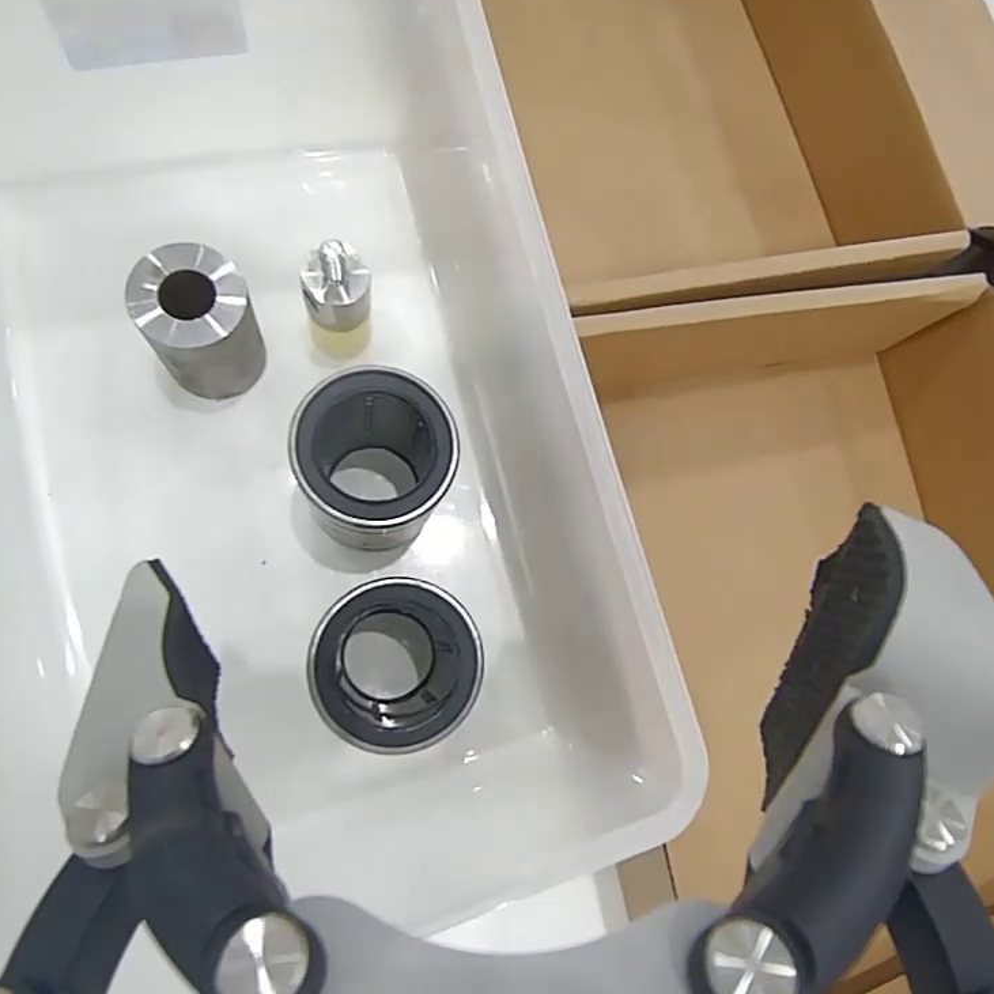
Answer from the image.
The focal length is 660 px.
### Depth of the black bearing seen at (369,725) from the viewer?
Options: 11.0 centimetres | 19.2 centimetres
19.2 centimetres

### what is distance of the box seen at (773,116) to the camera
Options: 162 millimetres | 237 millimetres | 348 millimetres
348 millimetres

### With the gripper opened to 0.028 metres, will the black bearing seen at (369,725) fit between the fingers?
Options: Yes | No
No

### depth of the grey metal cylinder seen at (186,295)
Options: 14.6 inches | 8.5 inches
8.5 inches

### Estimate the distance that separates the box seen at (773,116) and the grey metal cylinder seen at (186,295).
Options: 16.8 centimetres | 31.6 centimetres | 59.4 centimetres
31.6 centimetres

